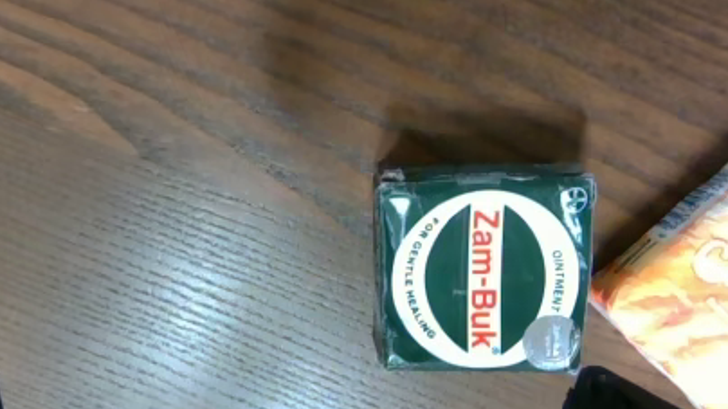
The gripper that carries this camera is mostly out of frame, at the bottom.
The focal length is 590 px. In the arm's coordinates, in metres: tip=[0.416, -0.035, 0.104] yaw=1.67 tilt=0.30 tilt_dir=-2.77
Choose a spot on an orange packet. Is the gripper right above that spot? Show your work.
Orange packet: at (725, 292)
Where the gripper would land: (302, 239)
Error right in the picture ≈ 0.123 m
Error up in the picture ≈ -0.004 m
Picture right, in the arm's axes = (cos(yaw), sin(yaw)) = (cos(1.67), sin(1.67)) = (-0.099, 0.995)
Picture up, in the arm's axes = (-sin(yaw), cos(yaw)) = (-0.995, -0.099)
Move = error right × picture right + error up × picture up = 0.123 × (-0.099, 0.995) + (-0.004) × (-0.995, -0.099) = (-0.008, 0.123) m
Goal = tip + move = (0.416, -0.035) + (-0.008, 0.123) = (0.408, 0.088) m
Length of the move = √((-0.008)² + 0.123²) = 0.123 m
Lined up (within 0.02 m)? 0.123 ≥ 0.02, so no
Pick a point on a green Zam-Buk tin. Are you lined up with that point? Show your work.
Green Zam-Buk tin: at (480, 227)
Where the gripper would land: (302, 239)
Error right in the picture ≈ 0.053 m
Error up in the picture ≈ 0.012 m
Picture right, in the arm's axes = (cos(yaw), sin(yaw)) = (cos(1.67), sin(1.67)) = (-0.099, 0.995)
Picture up, in the arm's axes = (-sin(yaw), cos(yaw)) = (-0.995, -0.099)
Move = error right × picture right + error up × picture up = 0.053 × (-0.099, 0.995) + 0.012 × (-0.995, -0.099) = (-0.017, 0.052) m
Goal = tip + move = (0.416, -0.035) + (-0.017, 0.052) = (0.399, 0.017) m
Length of the move = √((-0.017)² + 0.052²) = 0.055 m
Lined up (within 0.02 m)? 0.055 ≥ 0.02, so no
